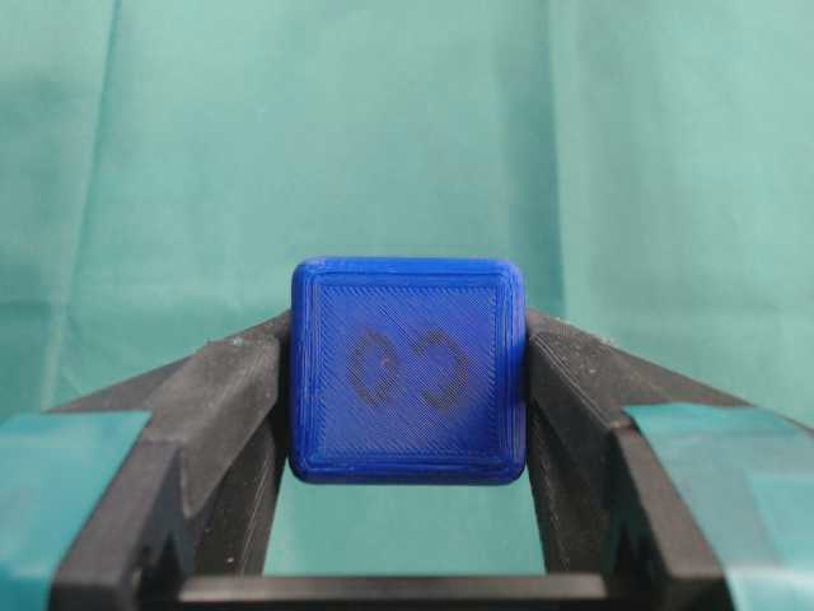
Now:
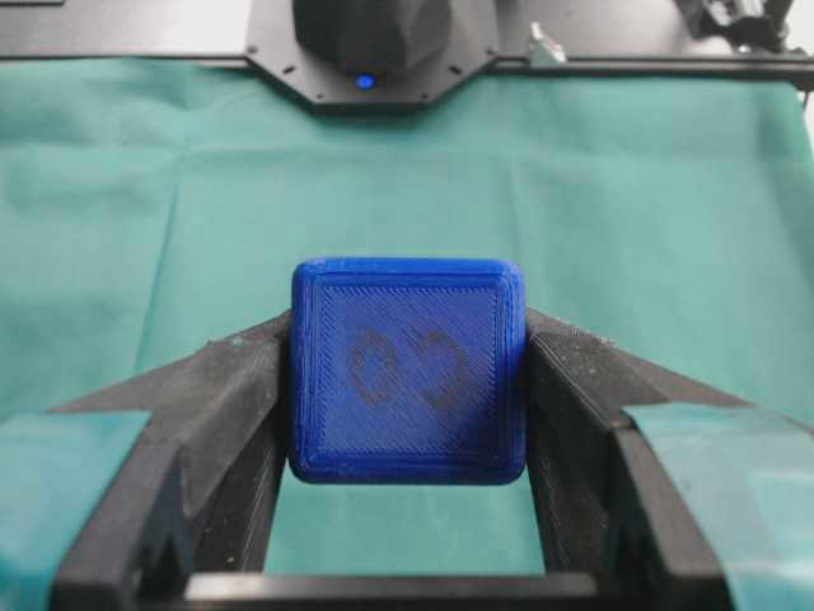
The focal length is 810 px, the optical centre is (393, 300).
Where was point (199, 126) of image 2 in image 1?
out of view
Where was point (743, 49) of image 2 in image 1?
out of view
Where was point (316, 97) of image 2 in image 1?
out of view
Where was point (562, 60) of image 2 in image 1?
out of view
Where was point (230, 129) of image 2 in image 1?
out of view
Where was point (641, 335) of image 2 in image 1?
[687, 124]
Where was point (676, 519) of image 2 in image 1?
on the gripper
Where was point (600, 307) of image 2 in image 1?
[642, 88]
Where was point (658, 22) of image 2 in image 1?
out of view
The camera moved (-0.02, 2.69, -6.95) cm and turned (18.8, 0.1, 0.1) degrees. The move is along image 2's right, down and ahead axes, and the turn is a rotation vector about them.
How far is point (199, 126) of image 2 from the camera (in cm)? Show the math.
Match in image 1: out of view, so can't triangulate
Estimated depth ≈ 60.6 cm
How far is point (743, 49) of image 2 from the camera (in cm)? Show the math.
Match in image 1: out of view, so can't triangulate
Estimated depth ≈ 67.4 cm
